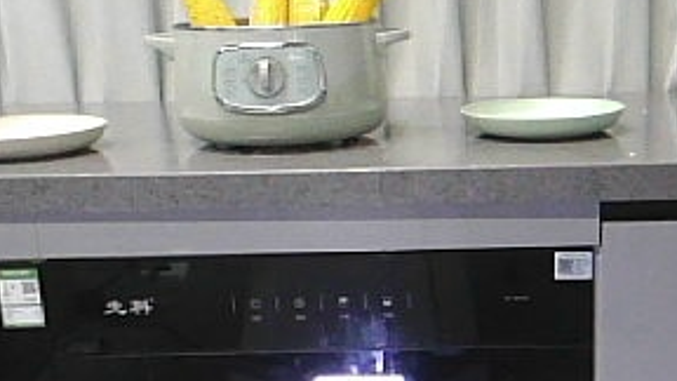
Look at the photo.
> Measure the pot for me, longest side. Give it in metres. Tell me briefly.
End to end, the pot spans about 0.24 m.
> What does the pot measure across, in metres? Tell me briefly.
The pot has a width of 0.12 m.
